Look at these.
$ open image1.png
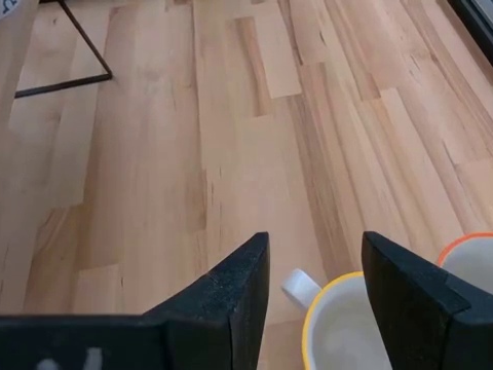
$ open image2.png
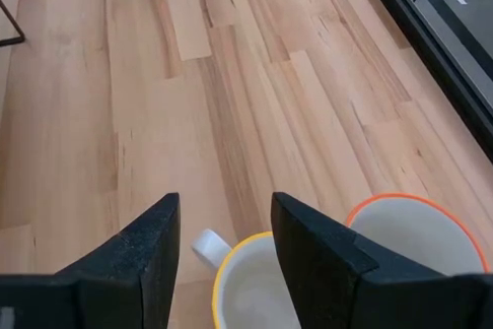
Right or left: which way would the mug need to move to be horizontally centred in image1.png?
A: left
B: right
A

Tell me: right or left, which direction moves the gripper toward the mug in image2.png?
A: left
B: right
B

